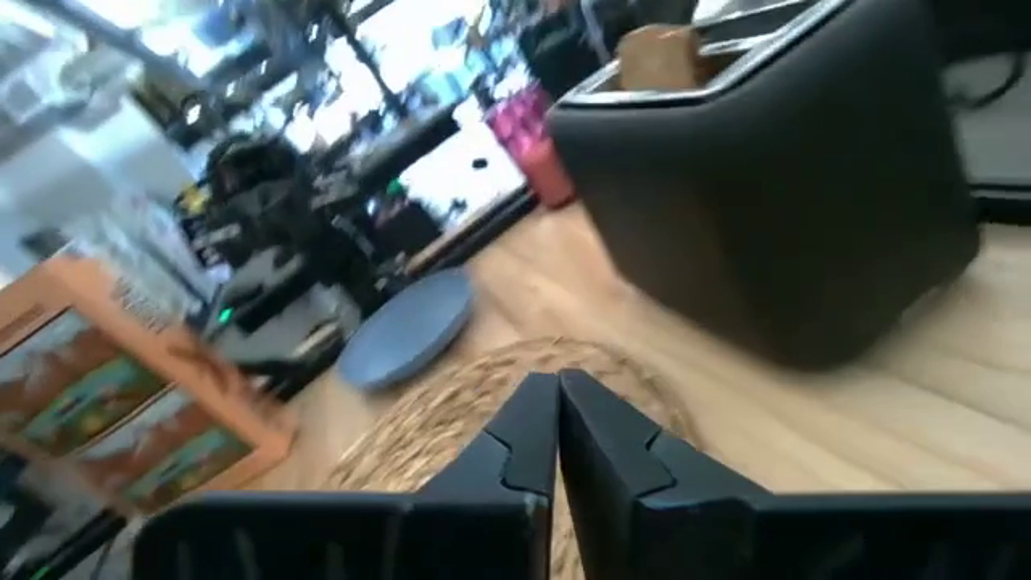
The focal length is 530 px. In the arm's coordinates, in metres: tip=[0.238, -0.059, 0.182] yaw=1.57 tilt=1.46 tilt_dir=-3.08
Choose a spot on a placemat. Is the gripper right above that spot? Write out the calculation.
Placemat: at (482, 395)
Going straight down, the gripper lands: below the image
Gap right in the image ≈ -0.152 m
Gap up in the image ≈ 0.279 m
Image right, in the arm's axes = (cos(yaw), sin(yaw)) = (cos(1.57), sin(1.57)) = (0.001, 1.000)
Image up, in the arm's axes = (-sin(yaw), cos(yaw)) = (-1.000, 0.001)
Move = gap right × image right + gap up × image up = -0.152 × (0.001, 1.000) + 0.279 × (-1.000, 0.001) = (-0.279, -0.152) m
Target = tip + move = (0.238, -0.059) + (-0.279, -0.152) = (-0.041, -0.211) m
Distance to move = √((-0.279)² + (-0.152)²) = 0.318 m
Lined up (within 0.02 m)? 0.318 ≥ 0.02, so no
